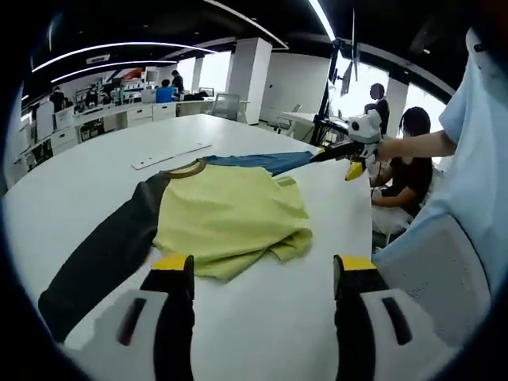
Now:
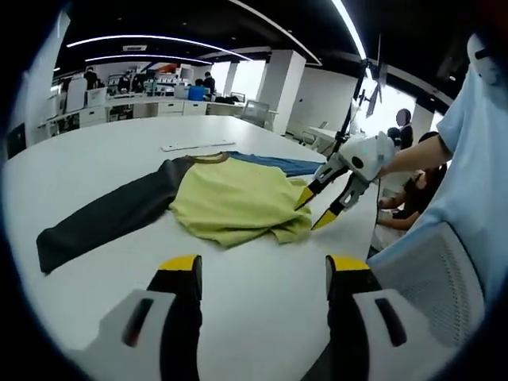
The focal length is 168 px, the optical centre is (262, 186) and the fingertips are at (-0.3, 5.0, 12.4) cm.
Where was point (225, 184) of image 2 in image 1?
[209, 201]
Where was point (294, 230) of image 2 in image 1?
[295, 244]
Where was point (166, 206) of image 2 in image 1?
[150, 243]
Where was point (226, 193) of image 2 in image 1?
[212, 212]
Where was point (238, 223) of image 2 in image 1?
[234, 249]
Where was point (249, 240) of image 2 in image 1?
[249, 265]
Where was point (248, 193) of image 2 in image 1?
[236, 207]
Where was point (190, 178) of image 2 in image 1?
[168, 200]
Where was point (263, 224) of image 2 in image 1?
[261, 245]
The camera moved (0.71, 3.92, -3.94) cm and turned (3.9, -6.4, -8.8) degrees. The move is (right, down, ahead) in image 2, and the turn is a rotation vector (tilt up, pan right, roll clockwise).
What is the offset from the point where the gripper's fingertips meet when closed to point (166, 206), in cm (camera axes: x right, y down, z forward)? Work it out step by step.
Match in image 1: (150, 243)
Lens distortion: too large to triangulate
Estimated depth ≈ 25.0 cm
Right of the camera ≈ -16.3 cm
Down from the camera ≈ 3.5 cm
Offset = (right, down, depth) - fingertips = (-16.3, 3.5, 25.0) - (-0.3, 5.0, 12.4) = (-16.0, -1.5, 12.6) cm
Between the fingers? no
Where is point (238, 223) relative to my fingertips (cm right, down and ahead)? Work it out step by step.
Match in image 1: (234, 249)
Lens distortion: too large to triangulate
Estimated depth ≈ 25.5 cm
Right of the camera ≈ -3.7 cm
Down from the camera ≈ 5.8 cm
Offset = (right, down, depth) - fingertips = (-3.7, 5.8, 25.5) - (-0.3, 5.0, 12.4) = (-3.4, 0.8, 13.1) cm
Between the fingers? no
